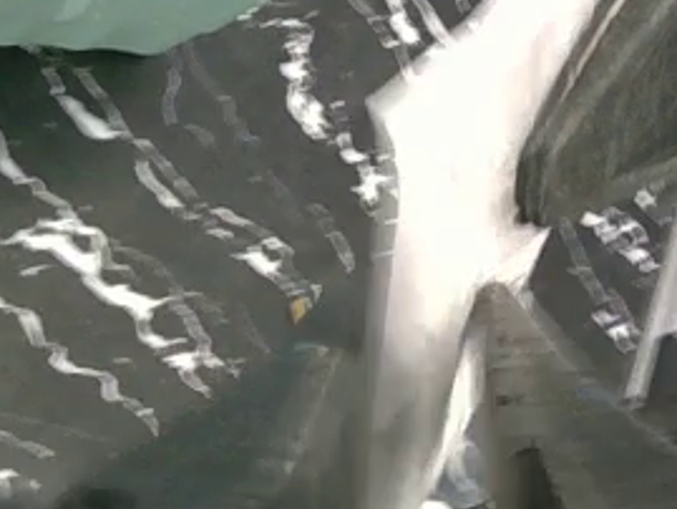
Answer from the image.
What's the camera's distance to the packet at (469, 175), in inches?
~5.1 inches
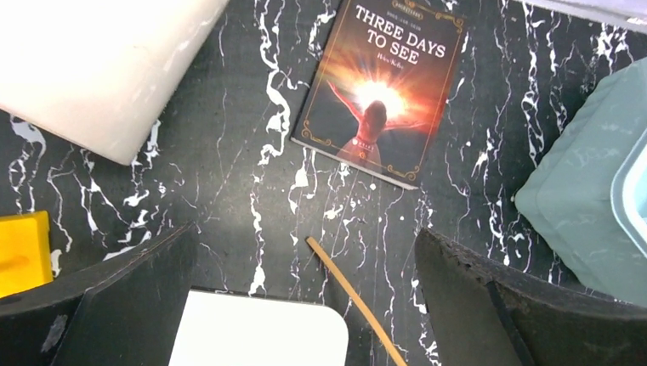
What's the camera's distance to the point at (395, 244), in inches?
~15.9 inches
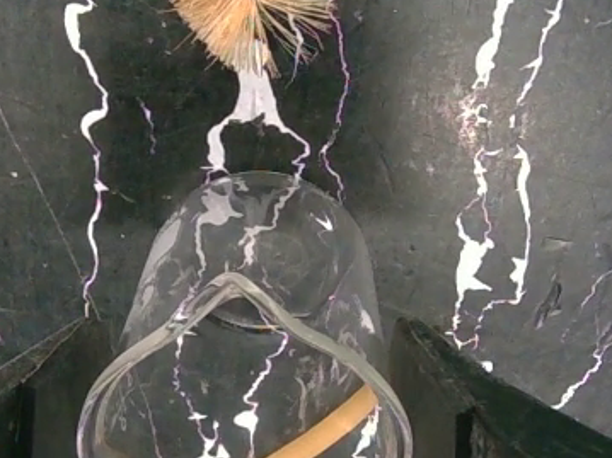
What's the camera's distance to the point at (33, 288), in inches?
~7.5 inches
